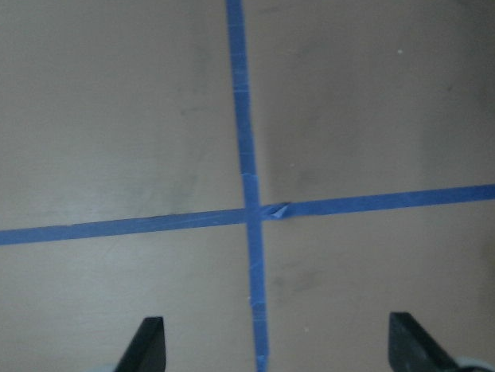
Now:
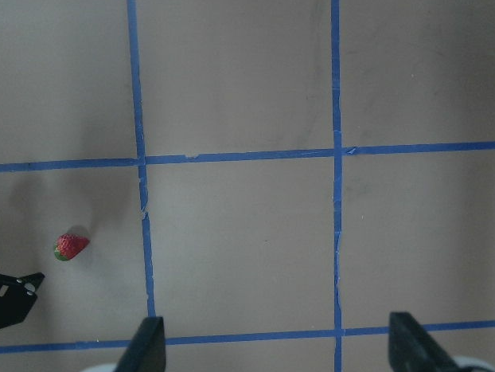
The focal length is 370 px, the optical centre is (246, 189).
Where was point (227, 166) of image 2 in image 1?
[42, 249]
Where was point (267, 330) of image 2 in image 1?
out of view
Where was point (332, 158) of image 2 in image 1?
[242, 226]
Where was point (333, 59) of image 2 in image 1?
[229, 28]
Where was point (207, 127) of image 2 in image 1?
out of view
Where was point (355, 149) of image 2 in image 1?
[287, 207]
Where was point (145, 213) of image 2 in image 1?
out of view
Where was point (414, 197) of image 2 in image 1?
[405, 291]
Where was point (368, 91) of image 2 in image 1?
[307, 92]
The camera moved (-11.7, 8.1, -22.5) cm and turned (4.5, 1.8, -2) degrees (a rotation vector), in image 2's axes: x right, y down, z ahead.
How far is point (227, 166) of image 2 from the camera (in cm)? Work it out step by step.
In image 1: (42, 249)
Lens distortion: small
With the camera's turn undone = (42, 249) rotated by (-4.5, -1.8, 2) degrees = (21, 273)
Disparity in x = 21 - 227 = -206 px
Pixels from centre = 21 - 246 = -225 px
Depth = (focal length · move right - pixels from centre · move ahead) / disparity = (370 · (-11.7) - (-225) · (-22.5)) / (-206) = (-4329 - 5062.5) / (-206) = -9391.5 / (-206) = 45.6 cm
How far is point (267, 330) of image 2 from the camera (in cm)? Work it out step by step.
In image 1: out of view, so can't triangulate
Estimated depth ≈ 48.5 cm
